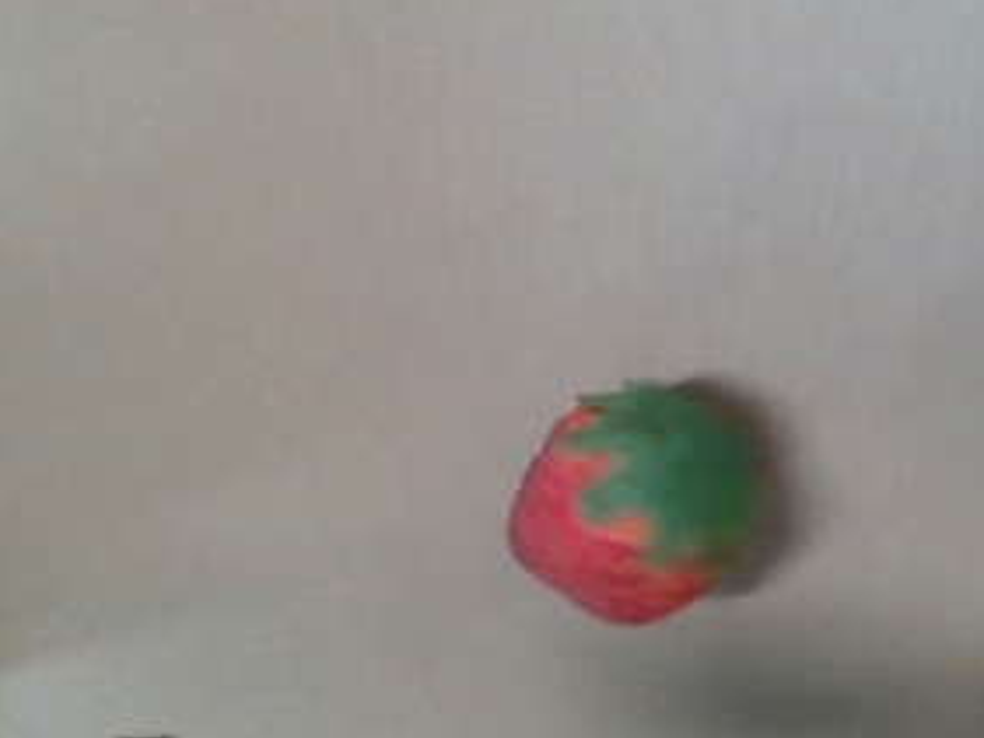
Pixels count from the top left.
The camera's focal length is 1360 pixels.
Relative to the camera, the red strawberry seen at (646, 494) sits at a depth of 7.3 inches.
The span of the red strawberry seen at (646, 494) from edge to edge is 1.2 inches.
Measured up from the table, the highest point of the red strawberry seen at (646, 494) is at 0.9 inches.
